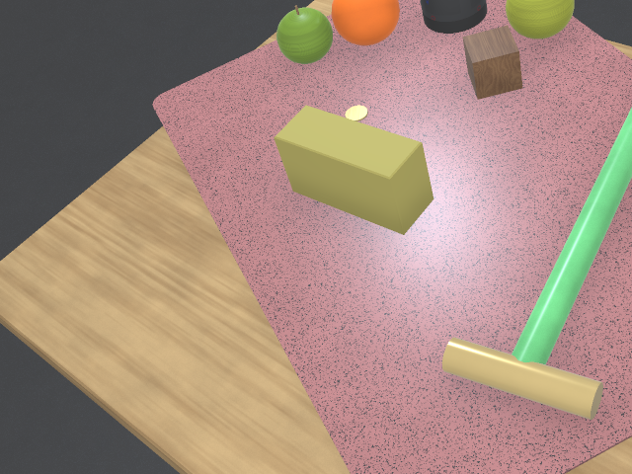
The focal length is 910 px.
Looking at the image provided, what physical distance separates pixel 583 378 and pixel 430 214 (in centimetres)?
22.3

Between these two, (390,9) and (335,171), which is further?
(390,9)

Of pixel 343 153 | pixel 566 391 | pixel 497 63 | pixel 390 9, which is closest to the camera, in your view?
pixel 566 391

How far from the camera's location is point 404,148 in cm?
75.8

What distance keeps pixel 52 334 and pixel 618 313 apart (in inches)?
18.86

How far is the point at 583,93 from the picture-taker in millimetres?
855

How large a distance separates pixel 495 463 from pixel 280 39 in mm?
521

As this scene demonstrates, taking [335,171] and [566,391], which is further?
[335,171]

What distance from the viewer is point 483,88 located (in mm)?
876

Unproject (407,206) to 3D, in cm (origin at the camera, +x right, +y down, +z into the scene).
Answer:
(7.8, -2.6, 77.6)

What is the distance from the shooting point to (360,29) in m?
0.947

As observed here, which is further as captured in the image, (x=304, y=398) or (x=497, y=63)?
(x=497, y=63)

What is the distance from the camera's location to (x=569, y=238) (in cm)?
71.6

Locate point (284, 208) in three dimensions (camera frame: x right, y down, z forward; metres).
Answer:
(-0.029, -0.026, 0.847)

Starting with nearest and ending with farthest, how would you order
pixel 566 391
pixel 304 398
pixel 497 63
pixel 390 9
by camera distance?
pixel 566 391
pixel 304 398
pixel 497 63
pixel 390 9

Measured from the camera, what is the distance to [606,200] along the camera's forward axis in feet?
2.390

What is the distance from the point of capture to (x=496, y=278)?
0.733 m

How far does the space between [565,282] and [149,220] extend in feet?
1.327

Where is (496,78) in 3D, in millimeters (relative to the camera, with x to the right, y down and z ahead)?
(171, -151, 869)

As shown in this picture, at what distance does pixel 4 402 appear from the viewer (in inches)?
66.30

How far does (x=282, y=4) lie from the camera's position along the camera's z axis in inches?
93.45

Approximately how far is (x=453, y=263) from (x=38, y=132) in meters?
1.714

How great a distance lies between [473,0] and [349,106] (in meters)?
0.172
